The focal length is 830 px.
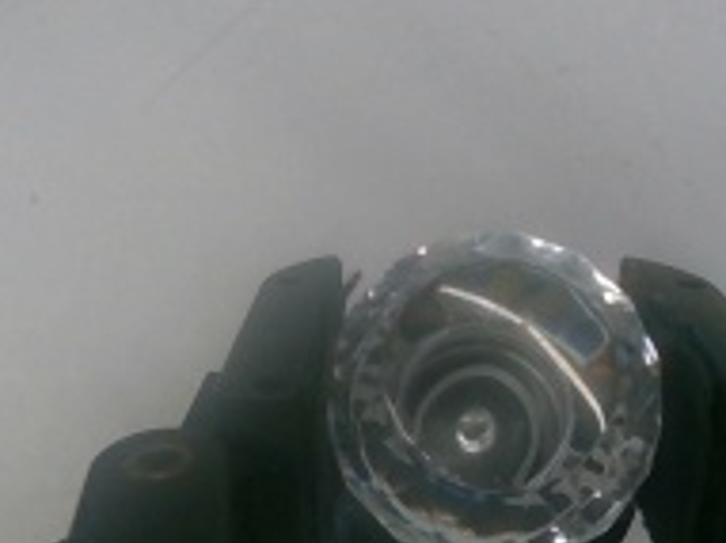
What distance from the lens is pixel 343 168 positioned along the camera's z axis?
0.168 metres

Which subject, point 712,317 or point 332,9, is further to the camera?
point 332,9

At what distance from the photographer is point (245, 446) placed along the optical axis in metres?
0.076

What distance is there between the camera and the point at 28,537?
0.487 ft

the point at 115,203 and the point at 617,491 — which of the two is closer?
the point at 617,491

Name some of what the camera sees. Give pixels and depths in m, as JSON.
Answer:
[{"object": "stamp", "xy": [492, 400], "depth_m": 0.086}]

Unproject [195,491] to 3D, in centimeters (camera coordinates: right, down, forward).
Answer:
(-1.4, 1.8, 6.9)

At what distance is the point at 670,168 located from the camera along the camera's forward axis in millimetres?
164

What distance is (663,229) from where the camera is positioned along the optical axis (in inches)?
6.29

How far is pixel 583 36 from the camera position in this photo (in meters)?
0.174

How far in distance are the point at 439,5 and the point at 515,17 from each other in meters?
0.016

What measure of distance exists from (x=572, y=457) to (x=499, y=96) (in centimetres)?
10.4

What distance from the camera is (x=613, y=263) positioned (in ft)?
0.518

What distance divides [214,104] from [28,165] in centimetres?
3.9

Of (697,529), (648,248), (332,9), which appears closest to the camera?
(697,529)

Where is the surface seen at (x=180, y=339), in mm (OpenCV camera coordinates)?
(-34, 13, 158)

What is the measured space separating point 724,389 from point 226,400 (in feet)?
0.152

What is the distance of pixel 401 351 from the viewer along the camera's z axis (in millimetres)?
86
